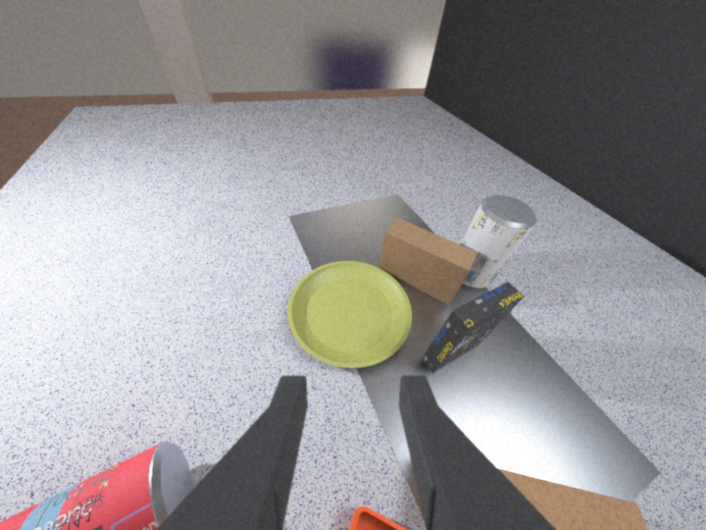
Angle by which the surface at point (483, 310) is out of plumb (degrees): 90
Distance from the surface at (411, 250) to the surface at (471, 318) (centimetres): 13.5
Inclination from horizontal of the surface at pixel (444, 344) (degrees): 90
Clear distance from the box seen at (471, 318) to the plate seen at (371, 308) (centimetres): 2.6
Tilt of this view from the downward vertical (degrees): 42
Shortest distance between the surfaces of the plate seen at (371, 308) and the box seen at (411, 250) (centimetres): 1.2
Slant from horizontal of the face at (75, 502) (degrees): 26
